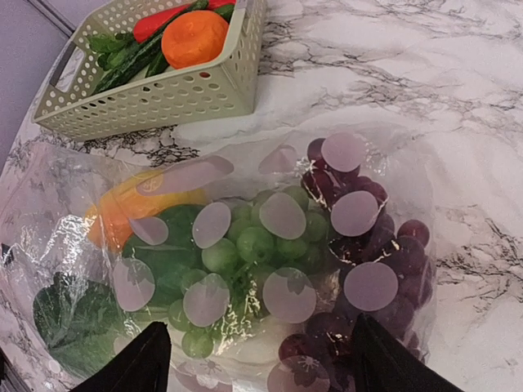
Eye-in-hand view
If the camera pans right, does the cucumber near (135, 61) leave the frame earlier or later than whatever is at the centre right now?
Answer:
Earlier
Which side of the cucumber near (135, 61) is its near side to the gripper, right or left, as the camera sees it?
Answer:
Right
